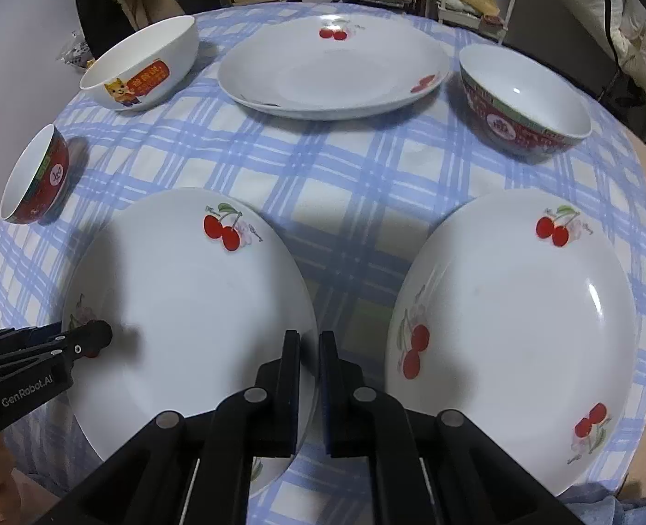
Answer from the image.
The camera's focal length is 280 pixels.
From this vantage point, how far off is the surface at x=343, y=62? 21.1 cm
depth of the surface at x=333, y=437 6.4 cm
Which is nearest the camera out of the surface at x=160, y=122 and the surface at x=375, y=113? the surface at x=375, y=113
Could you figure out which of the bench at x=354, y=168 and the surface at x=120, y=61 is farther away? the surface at x=120, y=61
